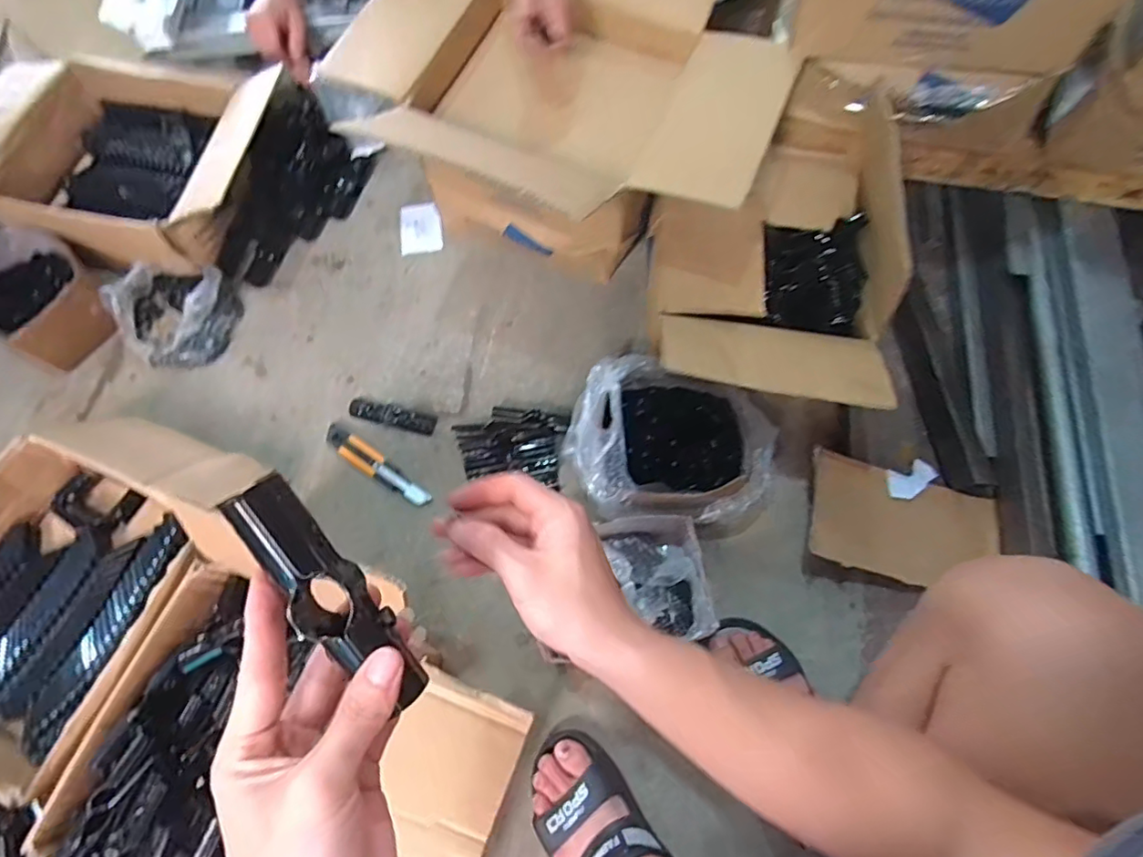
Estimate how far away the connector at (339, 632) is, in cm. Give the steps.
Edges: (247, 490), (406, 709)
Actual span ≈ 13.5 cm
Span in the image = √((406 - 247)² + (709 - 490)²) = 271 px
Focal length ≈ 580 px
Depth = focal length × actual span / span in the image = 580 × 13.5 / 271 = 28.9 cm
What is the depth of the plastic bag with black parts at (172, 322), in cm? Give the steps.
Edges: (103, 302), (243, 302)
Actual span ≈ 22.0 cm
Span in the image = 243 - 103 = 140 px
Depth = focal length × actual span / span in the image = 580 × 22.0 / 140 = 91.1 cm
